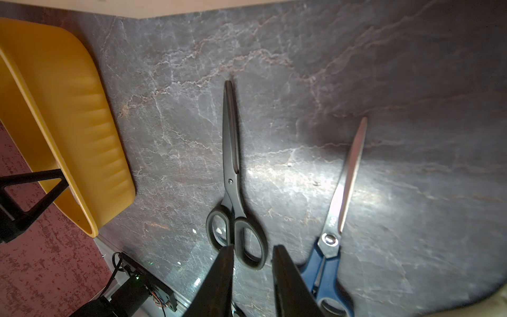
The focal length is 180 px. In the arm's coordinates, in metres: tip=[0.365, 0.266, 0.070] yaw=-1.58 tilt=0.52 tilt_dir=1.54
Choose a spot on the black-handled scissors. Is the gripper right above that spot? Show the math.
Black-handled scissors: pixel (229, 210)
Where the gripper would land: (287, 196)
Gap right in the picture ~ -0.053 m
Gap up in the picture ~ -0.032 m
Picture right, in the arm's axes = (cos(yaw), sin(yaw)) = (cos(-1.58), sin(-1.58)) = (-0.009, -1.000)
Picture up, in the arm's axes = (-sin(yaw), cos(yaw)) = (1.000, -0.009)
Move = gap right * picture right + gap up * picture up = -0.053 * (-0.009, -1.000) + (-0.032) * (1.000, -0.009) = (-0.032, 0.053) m
Target = tip + move = (0.365, 0.266) + (-0.032, 0.053) = (0.333, 0.319) m
Length of the move = sqrt((-0.032)**2 + 0.053**2) = 0.062 m
Lined up (within 0.02 m)? 0.062 >= 0.02, so no
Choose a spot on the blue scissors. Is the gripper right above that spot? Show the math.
Blue scissors: pixel (324, 255)
Where the gripper would land: (287, 196)
Gap right in the picture ~ 0.035 m
Gap up in the picture ~ -0.039 m
Picture right, in the arm's axes = (cos(yaw), sin(yaw)) = (cos(-1.58), sin(-1.58)) = (-0.009, -1.000)
Picture up, in the arm's axes = (-sin(yaw), cos(yaw)) = (1.000, -0.009)
Move = gap right * picture right + gap up * picture up = 0.035 * (-0.009, -1.000) + (-0.039) * (1.000, -0.009) = (-0.039, -0.035) m
Target = tip + move = (0.365, 0.266) + (-0.039, -0.035) = (0.326, 0.231) m
Length of the move = sqrt((-0.039)**2 + (-0.035)**2) = 0.052 m
Lined up (within 0.02 m)? 0.052 >= 0.02, so no
